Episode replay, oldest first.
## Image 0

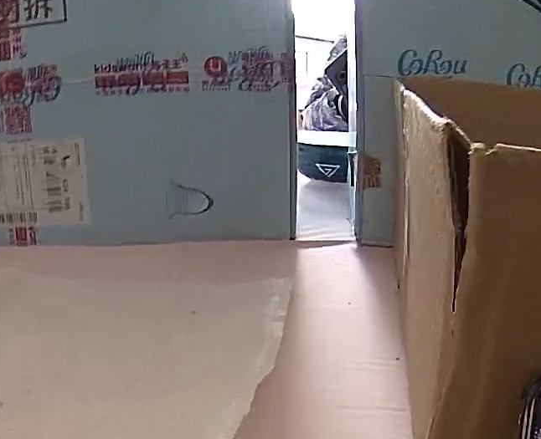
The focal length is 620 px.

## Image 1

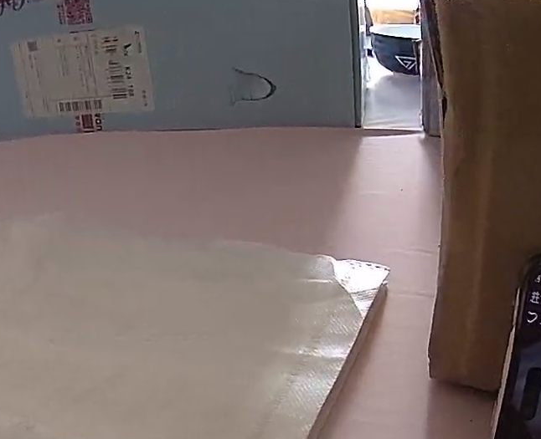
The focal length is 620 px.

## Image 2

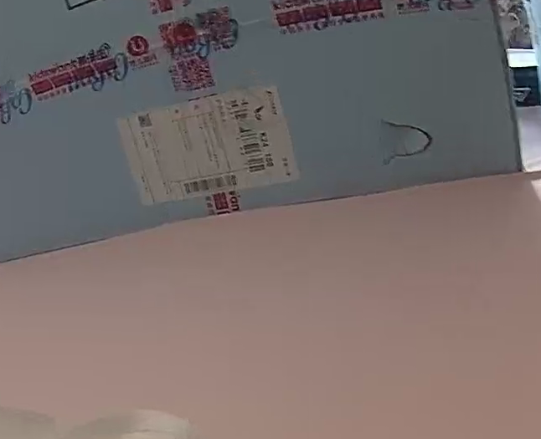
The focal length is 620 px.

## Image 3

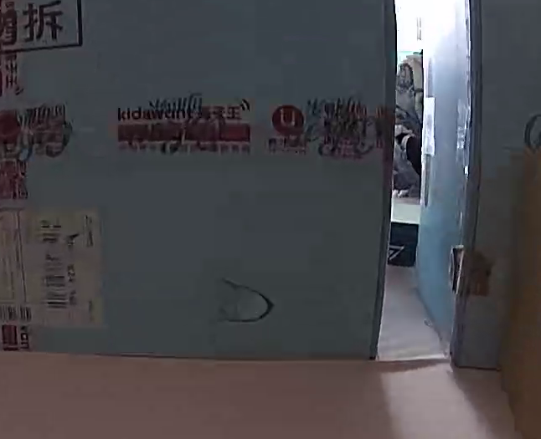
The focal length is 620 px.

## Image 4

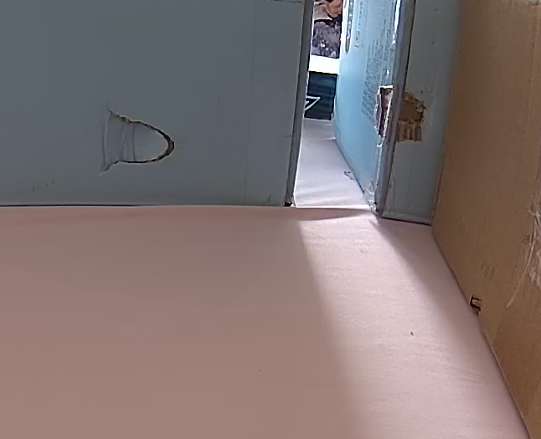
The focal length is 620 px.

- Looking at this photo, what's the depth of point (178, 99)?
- ~320 millimeters.
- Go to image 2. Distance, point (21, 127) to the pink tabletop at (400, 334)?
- ~360 millimeters.
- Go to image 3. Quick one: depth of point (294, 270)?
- ~367 millimeters.
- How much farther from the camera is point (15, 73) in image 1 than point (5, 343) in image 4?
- 320 millimeters.
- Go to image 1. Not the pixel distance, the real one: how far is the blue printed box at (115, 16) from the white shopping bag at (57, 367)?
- ~349 millimeters.
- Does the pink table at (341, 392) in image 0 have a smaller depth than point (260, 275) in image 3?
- Yes.
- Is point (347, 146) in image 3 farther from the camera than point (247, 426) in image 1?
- Yes.
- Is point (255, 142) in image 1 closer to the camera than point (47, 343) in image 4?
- No.
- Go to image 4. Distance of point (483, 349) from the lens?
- ~245 millimeters.
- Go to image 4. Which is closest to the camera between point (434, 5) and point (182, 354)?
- Point (182, 354).
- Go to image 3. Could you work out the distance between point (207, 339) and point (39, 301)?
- ~107 millimeters.
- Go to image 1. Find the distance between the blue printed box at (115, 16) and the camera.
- ~495 millimeters.
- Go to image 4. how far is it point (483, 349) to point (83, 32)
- ~236 millimeters.
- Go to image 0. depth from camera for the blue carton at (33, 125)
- ~491 millimeters.
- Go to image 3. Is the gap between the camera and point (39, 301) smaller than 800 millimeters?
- Yes.
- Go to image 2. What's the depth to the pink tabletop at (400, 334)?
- ~277 millimeters.
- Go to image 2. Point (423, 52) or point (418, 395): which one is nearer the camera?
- Point (418, 395).
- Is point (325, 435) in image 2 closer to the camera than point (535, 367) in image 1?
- No.
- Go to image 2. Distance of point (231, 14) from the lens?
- ~438 millimeters.
